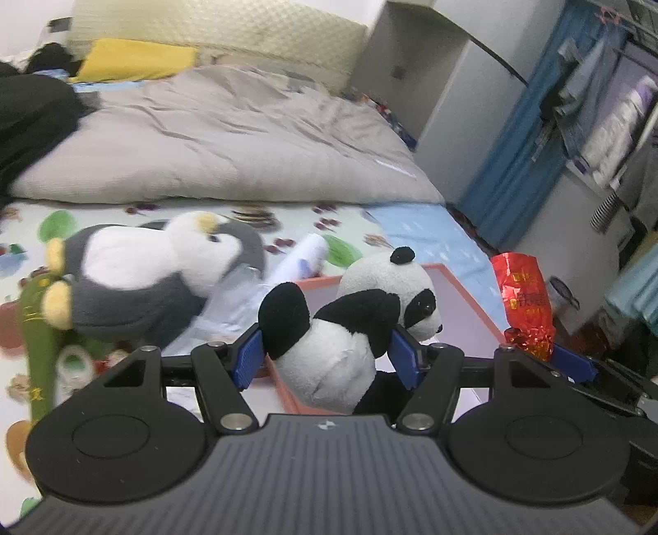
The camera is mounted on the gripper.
So is the pink-rimmed box at (473, 305) further from the camera than 1100 millimeters, would you say? Yes or no?
no
How far off is the point at (224, 152) from whoever took this picture? Measure in mm.
606 millimeters.
Check if the point at (373, 134) is closer to camera than the panda plush at (341, 329). Yes or no?
no
Which is at a greater distance from the camera, the point at (197, 73) or the point at (200, 50)?
I'd go with the point at (200, 50).
